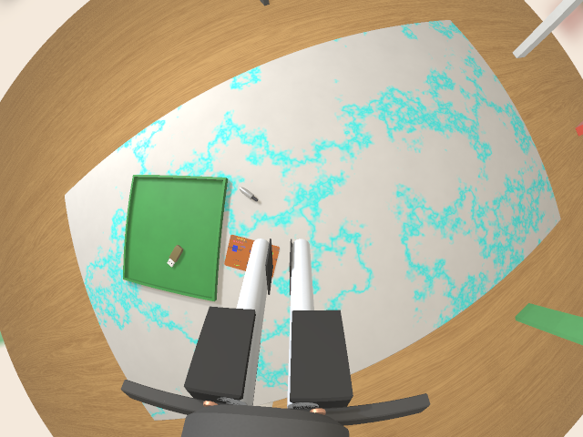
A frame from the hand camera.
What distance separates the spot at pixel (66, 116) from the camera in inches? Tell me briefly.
Somewhere near 57.8 inches.

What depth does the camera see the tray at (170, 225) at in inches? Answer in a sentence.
That's 16.1 inches.

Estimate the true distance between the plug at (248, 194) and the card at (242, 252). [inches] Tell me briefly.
Around 3.8 inches.

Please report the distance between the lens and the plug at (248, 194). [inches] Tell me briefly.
Estimated at 15.6 inches.

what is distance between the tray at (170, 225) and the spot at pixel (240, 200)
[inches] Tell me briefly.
Straight line: 5.5 inches.

